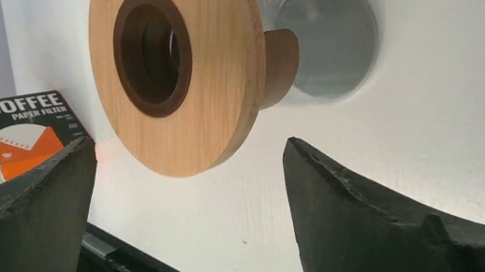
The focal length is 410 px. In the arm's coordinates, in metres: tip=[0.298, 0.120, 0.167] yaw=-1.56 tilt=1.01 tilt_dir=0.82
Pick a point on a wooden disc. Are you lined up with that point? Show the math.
Wooden disc: at (181, 103)
Where the gripper would land, going straight down: (222, 133)
Offset right in the picture ≈ -0.025 m
Offset up in the picture ≈ 0.007 m
Picture right, in the arm's axes = (cos(yaw), sin(yaw)) = (cos(-1.56), sin(-1.56)) = (0.011, -1.000)
Picture up, in the arm's axes = (-sin(yaw), cos(yaw)) = (1.000, 0.011)
Move = offset right · picture right + offset up · picture up = -0.025 · (0.011, -1.000) + 0.007 · (1.000, 0.011) = (0.007, 0.025) m
Goal = tip + move = (0.298, 0.120) + (0.007, 0.025) = (0.305, 0.145) m
Distance to move = √(0.007² + 0.025²) = 0.026 m
Lined up (within 0.02 m)? 0.026 ≥ 0.02, so no
